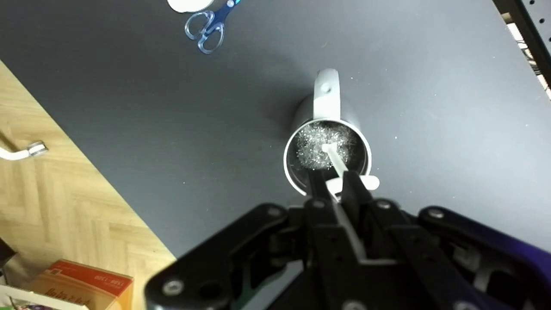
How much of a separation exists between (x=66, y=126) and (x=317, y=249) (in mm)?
654

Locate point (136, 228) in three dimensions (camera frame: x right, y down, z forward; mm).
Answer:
(-696, 357, 1566)

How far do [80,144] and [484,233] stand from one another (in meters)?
0.667

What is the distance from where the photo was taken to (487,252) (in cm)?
10.2

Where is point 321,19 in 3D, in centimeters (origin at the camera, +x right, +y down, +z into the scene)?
(6.8, -21.0, 48.4)

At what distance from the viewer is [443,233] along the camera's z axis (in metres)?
0.113

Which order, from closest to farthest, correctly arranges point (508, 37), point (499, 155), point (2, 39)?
point (508, 37) < point (499, 155) < point (2, 39)

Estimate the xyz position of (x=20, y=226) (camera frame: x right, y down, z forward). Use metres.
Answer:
(-1.346, 0.367, 1.661)

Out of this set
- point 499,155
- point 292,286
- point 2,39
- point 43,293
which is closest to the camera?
point 292,286

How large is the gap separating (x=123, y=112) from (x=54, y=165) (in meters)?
1.237

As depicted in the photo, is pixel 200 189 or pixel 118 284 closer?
pixel 200 189

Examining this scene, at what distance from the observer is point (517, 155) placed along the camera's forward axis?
0.505 meters

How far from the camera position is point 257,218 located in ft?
0.380

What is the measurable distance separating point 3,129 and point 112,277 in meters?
0.883

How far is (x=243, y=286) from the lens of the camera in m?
0.103

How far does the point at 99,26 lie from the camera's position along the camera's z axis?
0.532 m

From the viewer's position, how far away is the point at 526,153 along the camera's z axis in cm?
50.2

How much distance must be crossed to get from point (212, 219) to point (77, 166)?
1.213 metres

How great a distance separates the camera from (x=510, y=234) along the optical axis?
54.5 cm

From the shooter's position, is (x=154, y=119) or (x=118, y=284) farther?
(x=118, y=284)

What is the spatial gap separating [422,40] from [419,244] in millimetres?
463

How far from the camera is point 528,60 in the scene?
0.465m

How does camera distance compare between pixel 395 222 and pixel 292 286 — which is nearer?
pixel 292 286
